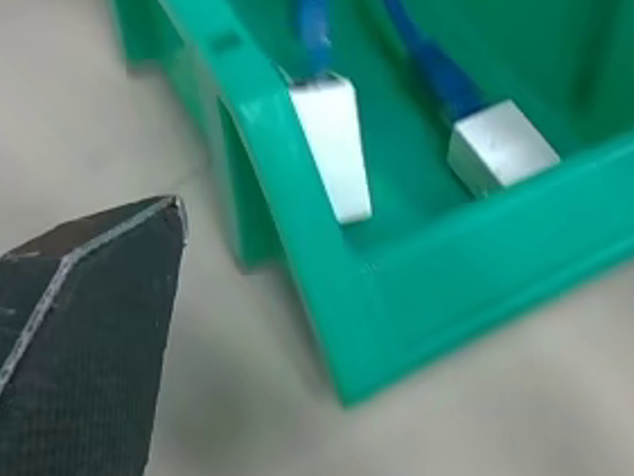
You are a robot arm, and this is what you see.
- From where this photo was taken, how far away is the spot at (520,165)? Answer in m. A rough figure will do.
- 0.24 meters
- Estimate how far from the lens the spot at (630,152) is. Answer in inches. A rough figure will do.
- 8 inches
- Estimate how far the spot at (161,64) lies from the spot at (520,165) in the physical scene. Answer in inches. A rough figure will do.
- 5 inches
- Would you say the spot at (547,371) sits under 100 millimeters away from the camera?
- no
